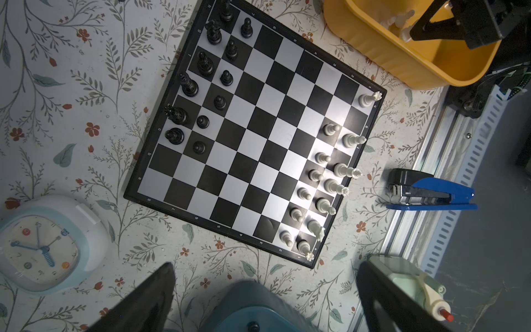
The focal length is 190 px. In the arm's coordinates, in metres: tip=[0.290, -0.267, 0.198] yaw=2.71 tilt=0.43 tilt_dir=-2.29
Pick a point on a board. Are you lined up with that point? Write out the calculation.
Board: at (229, 189)
Where the gripper would land: (247, 198)
Offset right in the image ≈ -0.024 m
Offset up in the image ≈ 0.012 m
Image right, in the arm's axes = (cos(yaw), sin(yaw)) = (cos(2.71), sin(2.71)) = (-0.908, 0.418)
Image up, in the arm's axes = (-sin(yaw), cos(yaw)) = (-0.418, -0.908)
Move = offset right × image right + offset up × image up = -0.024 × (-0.908, 0.418) + 0.012 × (-0.418, -0.908) = (0.017, -0.021) m
Goal = tip + move = (0.290, -0.267) + (0.017, -0.021) = (0.307, -0.288) m
Distance to move = √(0.017² + (-0.021)²) = 0.027 m
Lined up (within 0.02 m)? 0.027 ≥ 0.02, so no
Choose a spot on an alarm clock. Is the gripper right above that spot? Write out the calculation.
Alarm clock: at (54, 235)
Where the gripper would land: (247, 198)
Offset right in the image ≈ -0.226 m
Offset up in the image ≈ -0.030 m
Image right, in the arm's axes = (cos(yaw), sin(yaw)) = (cos(2.71), sin(2.71)) = (-0.908, 0.418)
Image up, in the arm's axes = (-sin(yaw), cos(yaw)) = (-0.418, -0.908)
Move = offset right × image right + offset up × image up = -0.226 × (-0.908, 0.418) + (-0.030) × (-0.418, -0.908) = (0.218, -0.067) m
Goal = tip + move = (0.290, -0.267) + (0.218, -0.067) = (0.508, -0.334) m
Distance to move = √(0.218² + (-0.067)²) = 0.228 m
Lined up (within 0.02 m)? 0.228 ≥ 0.02, so no
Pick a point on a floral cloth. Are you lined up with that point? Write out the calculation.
Floral cloth: at (87, 54)
Where the gripper would land: (247, 198)
Offset right in the image ≈ -0.197 m
Offset up in the image ≈ 0.175 m
Image right, in the arm's axes = (cos(yaw), sin(yaw)) = (cos(2.71), sin(2.71)) = (-0.908, 0.418)
Image up, in the arm's axes = (-sin(yaw), cos(yaw)) = (-0.418, -0.908)
Move = offset right × image right + offset up × image up = -0.197 × (-0.908, 0.418) + 0.175 × (-0.418, -0.908) = (0.106, -0.241) m
Goal = tip + move = (0.290, -0.267) + (0.106, -0.241) = (0.396, -0.508) m
Distance to move = √(0.106² + (-0.241)²) = 0.263 m
Lined up (within 0.02 m)? 0.263 ≥ 0.02, so no
